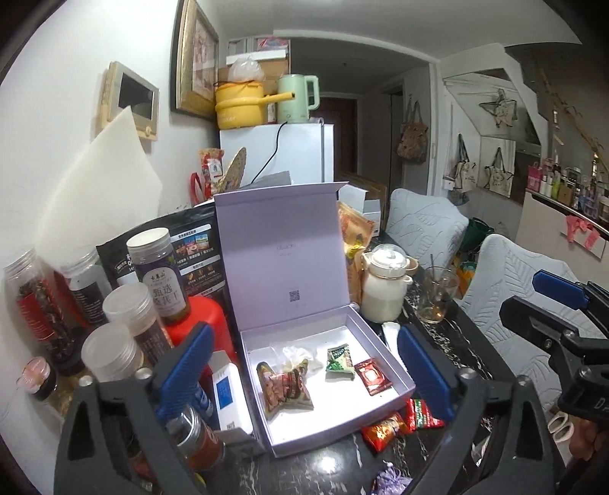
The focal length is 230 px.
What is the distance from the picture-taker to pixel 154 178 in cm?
46.1

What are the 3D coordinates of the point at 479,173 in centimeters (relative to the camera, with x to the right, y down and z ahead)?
(177.1, -84.1, 174.3)

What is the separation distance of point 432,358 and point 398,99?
335.1cm

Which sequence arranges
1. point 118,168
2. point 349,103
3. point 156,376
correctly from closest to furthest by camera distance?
point 156,376, point 118,168, point 349,103

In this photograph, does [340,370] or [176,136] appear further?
[176,136]

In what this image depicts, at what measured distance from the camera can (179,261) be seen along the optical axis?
0.335 metres

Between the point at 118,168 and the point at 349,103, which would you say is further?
the point at 349,103

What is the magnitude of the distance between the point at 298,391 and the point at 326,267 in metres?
0.230

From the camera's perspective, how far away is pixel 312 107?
0.917m

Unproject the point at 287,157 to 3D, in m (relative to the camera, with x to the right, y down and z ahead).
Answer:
(-0.069, -0.446, 0.971)

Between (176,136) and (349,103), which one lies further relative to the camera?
(349,103)

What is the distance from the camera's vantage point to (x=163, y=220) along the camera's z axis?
313 millimetres

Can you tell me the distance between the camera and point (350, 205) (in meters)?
0.926

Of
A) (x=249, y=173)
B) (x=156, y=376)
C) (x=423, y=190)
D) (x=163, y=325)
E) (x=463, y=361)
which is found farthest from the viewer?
(x=423, y=190)

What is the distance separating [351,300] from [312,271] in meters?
0.117

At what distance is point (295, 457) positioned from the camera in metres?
0.237

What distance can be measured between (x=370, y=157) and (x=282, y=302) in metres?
3.572

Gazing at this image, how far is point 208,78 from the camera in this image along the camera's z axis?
0.745m

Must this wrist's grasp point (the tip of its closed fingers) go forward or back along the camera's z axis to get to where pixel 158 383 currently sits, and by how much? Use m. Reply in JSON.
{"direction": "back", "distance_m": 0.068}

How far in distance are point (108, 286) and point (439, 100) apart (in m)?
2.300

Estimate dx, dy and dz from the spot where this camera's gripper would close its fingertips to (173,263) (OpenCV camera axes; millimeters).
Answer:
(-158, -27, 124)

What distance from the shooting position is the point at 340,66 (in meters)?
1.872

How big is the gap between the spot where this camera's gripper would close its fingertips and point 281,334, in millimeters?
320

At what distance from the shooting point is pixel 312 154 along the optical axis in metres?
0.980

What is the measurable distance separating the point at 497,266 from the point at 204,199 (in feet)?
3.153

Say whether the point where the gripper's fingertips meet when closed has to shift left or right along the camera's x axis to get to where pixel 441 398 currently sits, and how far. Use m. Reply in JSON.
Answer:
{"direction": "right", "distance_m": 0.050}

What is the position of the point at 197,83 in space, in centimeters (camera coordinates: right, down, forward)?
(-40.1, -66.1, 64.0)
